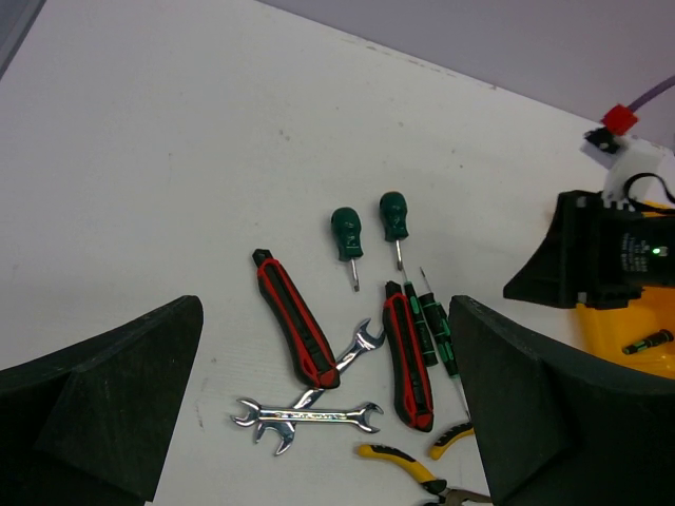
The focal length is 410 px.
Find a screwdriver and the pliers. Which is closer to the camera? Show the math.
Screwdriver: pixel (392, 202), depth ≈ 49.2 cm
Pliers: pixel (435, 485), depth ≈ 39.0 cm
Compare the depths: 39.0 < 49.2
Answer: pliers
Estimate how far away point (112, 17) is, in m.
0.497
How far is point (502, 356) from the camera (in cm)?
10.2
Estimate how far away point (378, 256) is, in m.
0.487
